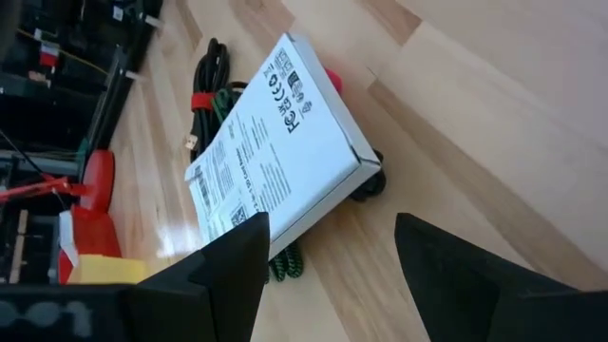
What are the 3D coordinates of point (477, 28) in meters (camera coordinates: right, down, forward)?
(0.075, -0.064, 0.134)

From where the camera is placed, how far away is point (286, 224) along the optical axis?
133 millimetres

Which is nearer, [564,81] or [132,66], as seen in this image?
[564,81]

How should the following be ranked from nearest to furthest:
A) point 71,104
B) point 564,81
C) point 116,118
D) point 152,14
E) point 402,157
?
1. point 564,81
2. point 402,157
3. point 152,14
4. point 116,118
5. point 71,104

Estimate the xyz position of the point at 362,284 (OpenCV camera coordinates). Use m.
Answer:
(0.029, 0.056, 0.156)

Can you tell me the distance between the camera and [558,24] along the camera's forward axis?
0.369ft

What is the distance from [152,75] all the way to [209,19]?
0.191 m

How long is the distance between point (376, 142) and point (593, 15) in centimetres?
9.3

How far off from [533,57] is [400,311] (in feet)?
0.389

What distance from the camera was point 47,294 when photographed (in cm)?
3.5

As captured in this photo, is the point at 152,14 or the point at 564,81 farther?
the point at 152,14

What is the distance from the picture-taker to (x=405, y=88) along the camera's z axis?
0.156m

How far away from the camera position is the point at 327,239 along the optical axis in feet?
0.580

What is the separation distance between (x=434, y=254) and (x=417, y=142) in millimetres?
79

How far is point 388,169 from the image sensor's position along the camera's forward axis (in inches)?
6.12

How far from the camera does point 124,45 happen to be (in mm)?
533

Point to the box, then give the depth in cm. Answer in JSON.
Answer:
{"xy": [276, 142], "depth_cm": 14.3}

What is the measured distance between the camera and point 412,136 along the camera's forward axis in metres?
0.149
